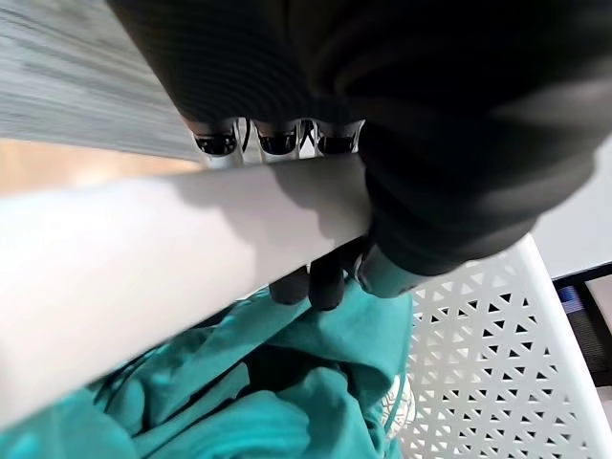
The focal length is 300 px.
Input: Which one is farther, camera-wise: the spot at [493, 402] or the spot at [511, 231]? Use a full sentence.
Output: Between the spot at [511, 231] and the spot at [493, 402], the one that lies farther from the camera is the spot at [493, 402].
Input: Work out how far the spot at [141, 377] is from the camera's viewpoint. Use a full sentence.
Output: The distance from the camera to the spot at [141, 377] is 5.0 inches.
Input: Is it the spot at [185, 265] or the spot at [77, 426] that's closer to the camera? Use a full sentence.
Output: Of the spot at [185, 265] and the spot at [77, 426], the shallower in depth is the spot at [185, 265].
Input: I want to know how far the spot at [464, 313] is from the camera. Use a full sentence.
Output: Seen from the camera, the spot at [464, 313] lies at a depth of 8.1 inches.
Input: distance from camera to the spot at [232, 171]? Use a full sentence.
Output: From the lens, the spot at [232, 171] is about 2.9 inches away.
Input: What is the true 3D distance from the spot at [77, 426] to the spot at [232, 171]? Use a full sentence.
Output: The direct distance between the spot at [77, 426] and the spot at [232, 171] works out to 4.3 inches.
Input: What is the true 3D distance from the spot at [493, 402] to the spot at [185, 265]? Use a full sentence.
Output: The spot at [185, 265] lies at a distance from the spot at [493, 402] of about 9.0 inches.
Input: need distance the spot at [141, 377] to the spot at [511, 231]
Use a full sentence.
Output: The distance separating the spot at [141, 377] and the spot at [511, 231] is roughly 5.6 inches.
